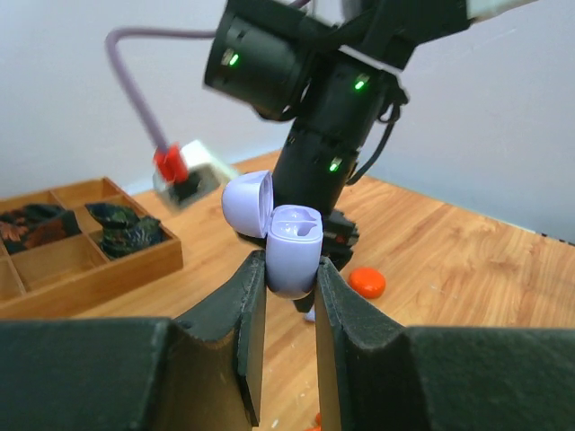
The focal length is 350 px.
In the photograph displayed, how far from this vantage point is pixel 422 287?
0.486 m

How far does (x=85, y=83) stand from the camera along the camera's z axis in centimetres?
56.5

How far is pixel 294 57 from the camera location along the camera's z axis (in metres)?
0.227

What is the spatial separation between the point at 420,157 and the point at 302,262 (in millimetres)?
791

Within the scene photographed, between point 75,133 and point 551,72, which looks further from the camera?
point 551,72

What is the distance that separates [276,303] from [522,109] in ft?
1.996

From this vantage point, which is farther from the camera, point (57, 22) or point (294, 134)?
point (57, 22)

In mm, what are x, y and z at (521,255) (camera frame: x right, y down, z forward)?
(378, 61, 575)

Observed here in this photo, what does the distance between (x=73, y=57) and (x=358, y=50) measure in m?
0.515

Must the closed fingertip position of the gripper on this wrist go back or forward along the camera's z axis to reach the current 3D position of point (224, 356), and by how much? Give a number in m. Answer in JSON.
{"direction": "back", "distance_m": 0.090}

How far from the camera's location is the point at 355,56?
238 millimetres

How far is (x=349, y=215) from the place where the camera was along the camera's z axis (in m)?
0.659

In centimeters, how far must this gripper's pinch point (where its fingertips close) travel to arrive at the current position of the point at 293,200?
11.5

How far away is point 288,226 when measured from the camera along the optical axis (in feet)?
0.416

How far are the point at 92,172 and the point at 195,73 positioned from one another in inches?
11.07

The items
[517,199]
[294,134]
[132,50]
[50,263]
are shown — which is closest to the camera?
[294,134]

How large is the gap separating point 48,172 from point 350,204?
1.751 feet

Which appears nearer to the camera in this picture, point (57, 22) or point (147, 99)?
point (57, 22)

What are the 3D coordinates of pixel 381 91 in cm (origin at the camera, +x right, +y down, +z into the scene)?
(6.1, -8.9, 24.3)

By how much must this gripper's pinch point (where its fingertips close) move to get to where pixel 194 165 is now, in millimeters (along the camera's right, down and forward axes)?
(-64, -53, 80)

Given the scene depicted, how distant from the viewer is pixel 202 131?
0.779 metres

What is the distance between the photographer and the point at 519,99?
668 millimetres

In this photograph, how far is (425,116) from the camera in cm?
79.4

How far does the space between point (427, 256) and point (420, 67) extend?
1.471ft

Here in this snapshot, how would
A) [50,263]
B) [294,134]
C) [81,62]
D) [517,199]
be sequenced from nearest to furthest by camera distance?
[294,134] → [50,263] → [81,62] → [517,199]

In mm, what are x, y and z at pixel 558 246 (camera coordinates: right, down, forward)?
(467, 49, 610)

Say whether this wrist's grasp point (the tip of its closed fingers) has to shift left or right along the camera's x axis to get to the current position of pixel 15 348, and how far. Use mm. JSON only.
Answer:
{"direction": "left", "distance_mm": 25}
